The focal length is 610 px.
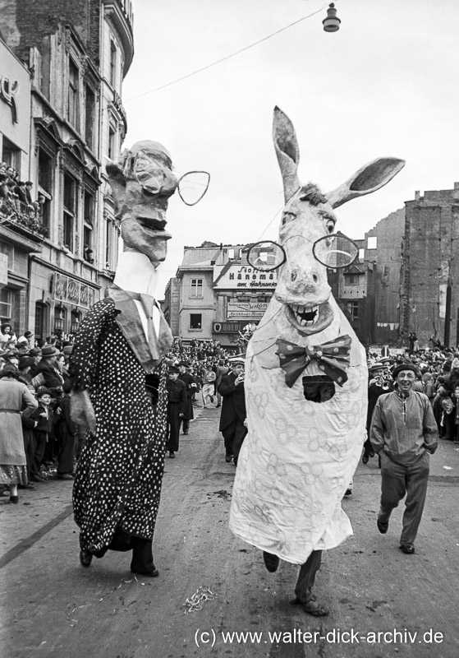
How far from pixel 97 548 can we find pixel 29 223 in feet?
45.8

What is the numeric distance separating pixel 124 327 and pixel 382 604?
2515mm

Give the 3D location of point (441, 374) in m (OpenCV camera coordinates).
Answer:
(5.21, 1.12, 14.98)

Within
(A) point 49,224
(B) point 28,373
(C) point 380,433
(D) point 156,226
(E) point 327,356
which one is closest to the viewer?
(E) point 327,356

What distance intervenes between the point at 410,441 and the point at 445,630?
2083mm

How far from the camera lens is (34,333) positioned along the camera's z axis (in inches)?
727

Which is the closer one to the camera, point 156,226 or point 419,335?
point 156,226

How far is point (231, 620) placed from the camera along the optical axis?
3.55m

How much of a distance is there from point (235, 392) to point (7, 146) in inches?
432

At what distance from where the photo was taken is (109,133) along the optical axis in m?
27.7

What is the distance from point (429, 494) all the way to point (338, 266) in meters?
4.90

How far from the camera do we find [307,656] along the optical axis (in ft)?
10.5

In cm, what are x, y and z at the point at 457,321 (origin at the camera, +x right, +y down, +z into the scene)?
(1599, -55, 4262)

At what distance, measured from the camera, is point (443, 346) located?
35.0 m

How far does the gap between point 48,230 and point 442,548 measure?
1796cm

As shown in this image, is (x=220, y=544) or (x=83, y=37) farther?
(x=83, y=37)

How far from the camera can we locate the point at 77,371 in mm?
4078

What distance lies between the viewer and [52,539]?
5.30m

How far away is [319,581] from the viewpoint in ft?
14.1

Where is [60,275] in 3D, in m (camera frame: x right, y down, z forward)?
(-5.73, -1.82, 20.62)

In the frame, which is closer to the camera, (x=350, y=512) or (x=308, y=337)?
(x=308, y=337)

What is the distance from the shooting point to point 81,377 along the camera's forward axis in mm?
4090

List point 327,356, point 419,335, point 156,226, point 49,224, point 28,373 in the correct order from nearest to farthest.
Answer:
point 327,356 < point 156,226 < point 28,373 < point 49,224 < point 419,335
